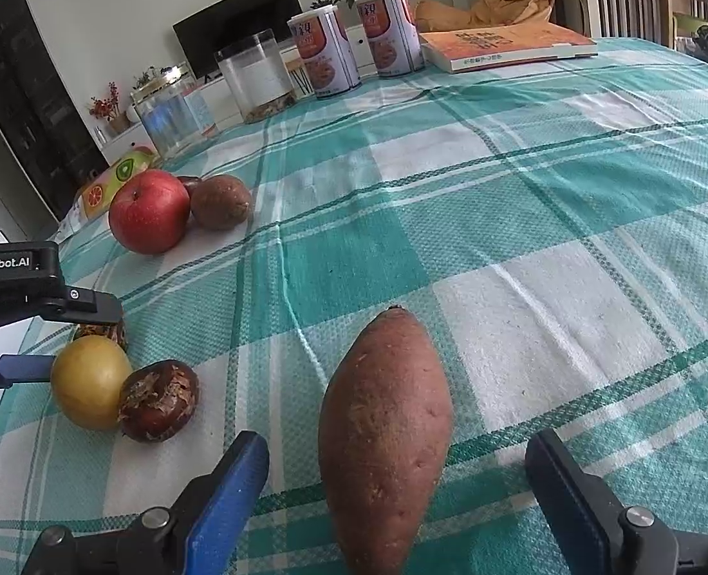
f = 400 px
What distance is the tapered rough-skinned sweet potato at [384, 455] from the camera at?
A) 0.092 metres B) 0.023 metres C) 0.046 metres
A
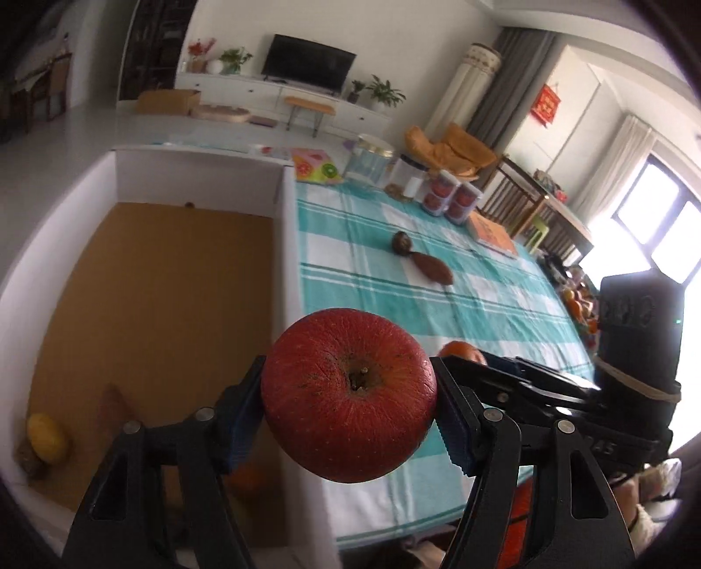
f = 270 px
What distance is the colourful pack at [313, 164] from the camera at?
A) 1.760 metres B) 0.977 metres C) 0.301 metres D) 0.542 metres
D
